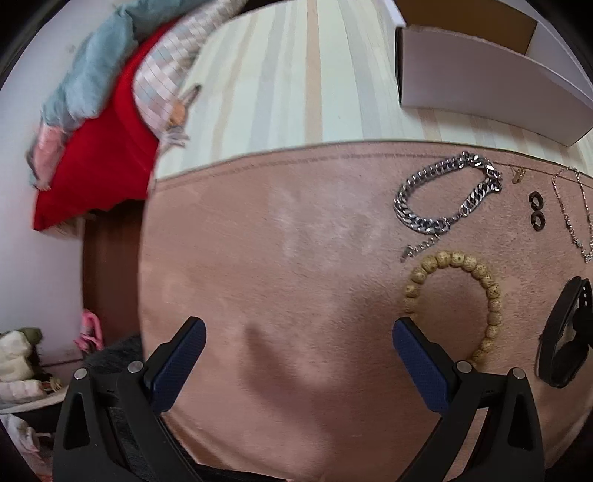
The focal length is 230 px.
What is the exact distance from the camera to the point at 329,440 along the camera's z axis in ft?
0.394

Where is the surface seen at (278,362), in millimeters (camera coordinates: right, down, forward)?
(-13, 72, 137)

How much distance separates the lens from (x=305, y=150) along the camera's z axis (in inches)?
5.62

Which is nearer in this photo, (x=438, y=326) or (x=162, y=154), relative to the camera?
(x=438, y=326)

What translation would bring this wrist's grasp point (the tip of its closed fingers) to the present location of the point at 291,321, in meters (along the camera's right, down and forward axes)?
(-0.004, 0.008, 0.006)

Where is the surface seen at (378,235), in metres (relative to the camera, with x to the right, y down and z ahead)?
(0.046, -0.009, 0.123)

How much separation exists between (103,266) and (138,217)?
1.777ft

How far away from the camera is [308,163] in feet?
0.463

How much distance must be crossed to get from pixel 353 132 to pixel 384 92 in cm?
4.5

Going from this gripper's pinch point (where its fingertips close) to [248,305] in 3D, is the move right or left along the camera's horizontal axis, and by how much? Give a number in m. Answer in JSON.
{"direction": "left", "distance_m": 0.034}

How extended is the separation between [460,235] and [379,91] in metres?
0.114

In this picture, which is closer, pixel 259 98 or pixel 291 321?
pixel 291 321

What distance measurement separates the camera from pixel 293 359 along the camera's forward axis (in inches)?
5.28

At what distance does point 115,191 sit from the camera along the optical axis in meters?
0.498

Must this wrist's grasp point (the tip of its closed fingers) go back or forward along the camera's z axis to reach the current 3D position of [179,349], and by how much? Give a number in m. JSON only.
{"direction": "back", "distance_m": 0.050}

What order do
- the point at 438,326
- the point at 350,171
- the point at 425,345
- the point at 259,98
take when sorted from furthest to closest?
the point at 259,98
the point at 350,171
the point at 438,326
the point at 425,345

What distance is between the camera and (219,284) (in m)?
0.157

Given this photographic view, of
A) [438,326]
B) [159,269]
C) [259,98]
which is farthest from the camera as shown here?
[159,269]

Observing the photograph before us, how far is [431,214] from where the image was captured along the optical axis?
113 mm

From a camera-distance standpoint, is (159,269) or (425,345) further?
(159,269)

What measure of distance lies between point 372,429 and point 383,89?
23.8 cm

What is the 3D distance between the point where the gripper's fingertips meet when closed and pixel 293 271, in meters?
0.024

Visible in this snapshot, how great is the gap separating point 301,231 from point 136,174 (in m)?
0.484

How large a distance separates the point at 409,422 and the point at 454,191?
15.0 cm

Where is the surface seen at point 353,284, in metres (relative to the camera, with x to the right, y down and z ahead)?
(0.032, 0.019, 0.126)

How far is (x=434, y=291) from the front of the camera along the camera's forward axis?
0.110 m

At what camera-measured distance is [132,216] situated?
0.915m
